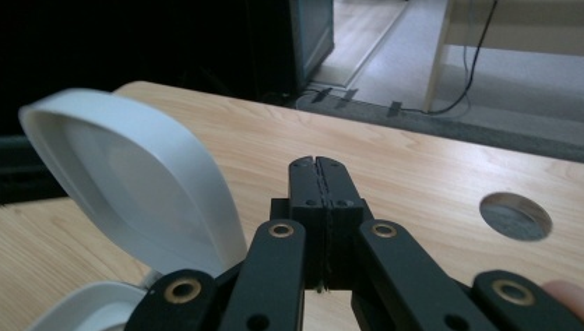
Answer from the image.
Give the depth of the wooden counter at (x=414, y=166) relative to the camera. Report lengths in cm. 29.6 cm or so.
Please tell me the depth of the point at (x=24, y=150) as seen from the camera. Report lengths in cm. Roughly 11.7 cm.
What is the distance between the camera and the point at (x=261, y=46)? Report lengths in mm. Looks like 1403 mm.
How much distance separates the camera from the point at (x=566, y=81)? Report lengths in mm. It's about 1466 mm away.
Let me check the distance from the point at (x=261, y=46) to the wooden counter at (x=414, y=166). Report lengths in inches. It comes to 49.7 in.
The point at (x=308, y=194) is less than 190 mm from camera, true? Yes.
